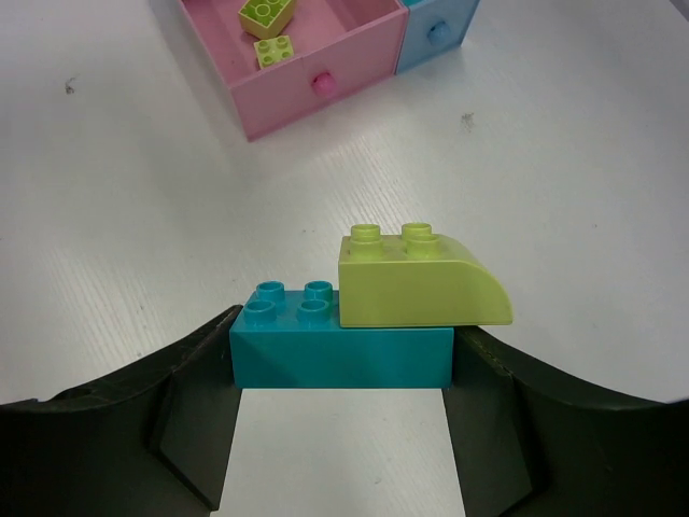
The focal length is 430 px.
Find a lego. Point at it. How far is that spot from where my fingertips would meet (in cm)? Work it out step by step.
Where the fingertips would meet: pixel (340, 316), depth ≈ 14.9 cm
Lego: pixel (415, 277), depth ≈ 11.5 cm
Ahead = object depth − fingertip depth = 11.5 − 14.9 = -3.4 cm
Right of the fingertips ≈ 2.0 cm
Down from the fingertips ≈ -1.5 cm
Total distance = √(ahead² + right² + down²) = √((-3.4)² + 2.0² + (-1.5)²) = 4.2 cm
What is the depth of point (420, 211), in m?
0.35
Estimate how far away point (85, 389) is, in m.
0.08
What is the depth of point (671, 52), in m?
0.40
